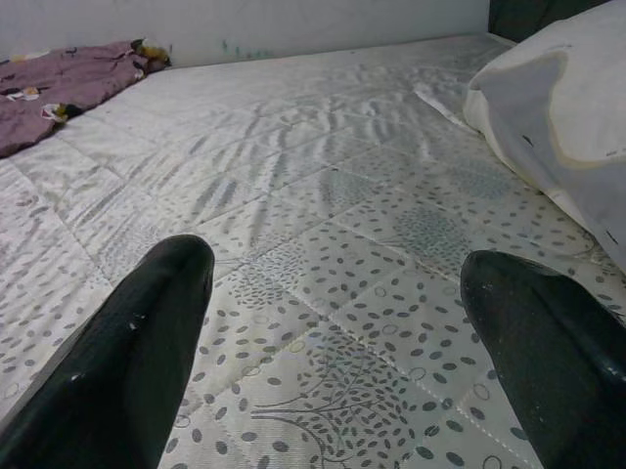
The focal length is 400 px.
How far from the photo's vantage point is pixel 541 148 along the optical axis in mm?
375

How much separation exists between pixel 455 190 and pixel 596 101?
15.6 centimetres

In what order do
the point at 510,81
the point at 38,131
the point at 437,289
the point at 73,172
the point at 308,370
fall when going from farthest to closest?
the point at 38,131
the point at 73,172
the point at 510,81
the point at 437,289
the point at 308,370

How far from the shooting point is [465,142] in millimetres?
556

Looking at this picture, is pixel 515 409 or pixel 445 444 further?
pixel 445 444

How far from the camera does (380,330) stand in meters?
0.275

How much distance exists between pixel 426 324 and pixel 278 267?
0.444ft

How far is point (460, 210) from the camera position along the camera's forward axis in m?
0.403

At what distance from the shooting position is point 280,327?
0.940 ft

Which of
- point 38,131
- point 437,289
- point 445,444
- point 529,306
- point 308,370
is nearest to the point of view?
point 529,306

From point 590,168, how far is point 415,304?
0.172 m

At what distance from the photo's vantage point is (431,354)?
255 mm

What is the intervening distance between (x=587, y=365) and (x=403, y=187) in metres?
0.406

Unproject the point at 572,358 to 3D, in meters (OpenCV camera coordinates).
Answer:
(0.041, 0.020, 0.063)

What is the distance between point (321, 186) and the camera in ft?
1.561

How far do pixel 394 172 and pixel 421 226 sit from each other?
0.128 metres

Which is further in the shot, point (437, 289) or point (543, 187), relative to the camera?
point (543, 187)

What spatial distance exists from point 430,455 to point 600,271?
21.3cm

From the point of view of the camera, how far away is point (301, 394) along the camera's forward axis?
0.783 ft

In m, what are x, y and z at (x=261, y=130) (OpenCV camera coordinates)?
(-0.090, -0.176, 0.679)

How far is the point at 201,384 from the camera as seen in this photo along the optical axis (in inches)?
9.88

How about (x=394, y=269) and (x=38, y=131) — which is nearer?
(x=394, y=269)

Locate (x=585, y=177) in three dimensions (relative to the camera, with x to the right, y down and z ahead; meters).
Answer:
(0.212, -0.044, 0.312)
